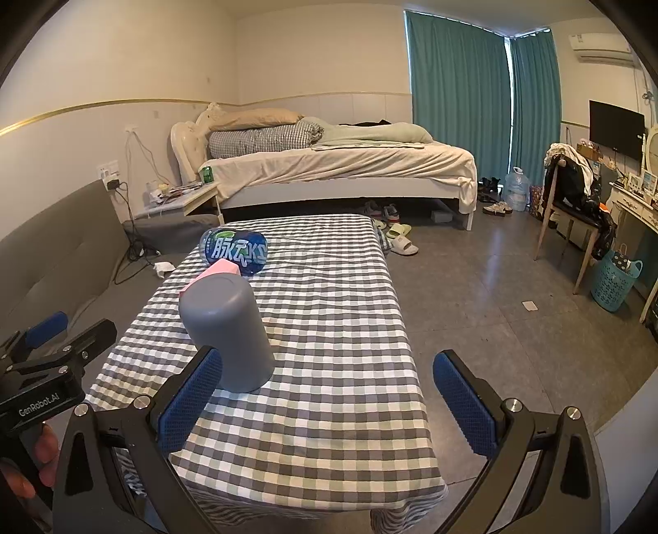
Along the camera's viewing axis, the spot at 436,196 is 1.576m out.
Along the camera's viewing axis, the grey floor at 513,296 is 1.046m out.
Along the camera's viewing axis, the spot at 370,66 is 2.268m out.
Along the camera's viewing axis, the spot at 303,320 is 0.308m out.
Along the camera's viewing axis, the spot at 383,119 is 2.619m out.
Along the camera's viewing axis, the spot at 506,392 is 0.646m out.
